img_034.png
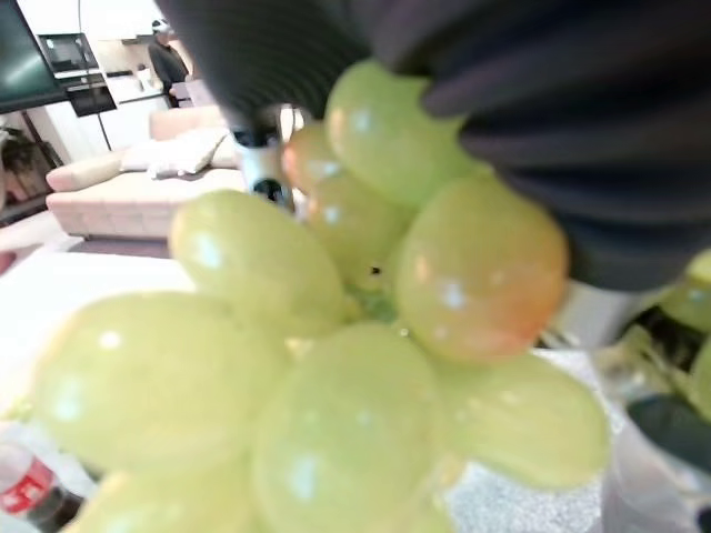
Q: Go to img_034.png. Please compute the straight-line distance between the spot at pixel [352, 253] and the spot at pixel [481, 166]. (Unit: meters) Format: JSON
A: {"estimate_m": 0.037}
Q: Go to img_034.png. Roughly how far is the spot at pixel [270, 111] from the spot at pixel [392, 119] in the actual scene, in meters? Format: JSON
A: {"estimate_m": 0.025}
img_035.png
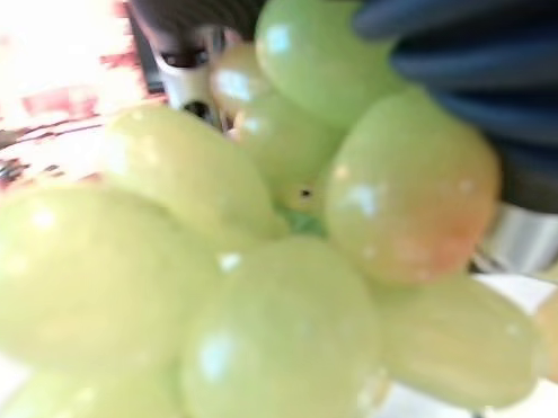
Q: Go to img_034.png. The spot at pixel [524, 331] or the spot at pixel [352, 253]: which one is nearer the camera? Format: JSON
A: {"estimate": "spot at pixel [524, 331]"}
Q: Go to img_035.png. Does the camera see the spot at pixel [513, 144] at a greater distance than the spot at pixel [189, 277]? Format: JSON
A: {"estimate": false}
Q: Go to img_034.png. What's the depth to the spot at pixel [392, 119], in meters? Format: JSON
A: {"estimate_m": 0.070}
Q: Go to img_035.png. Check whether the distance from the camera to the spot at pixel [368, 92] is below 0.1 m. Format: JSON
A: {"estimate": true}
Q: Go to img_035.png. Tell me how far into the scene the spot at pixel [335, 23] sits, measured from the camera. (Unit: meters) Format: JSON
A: {"estimate_m": 0.066}
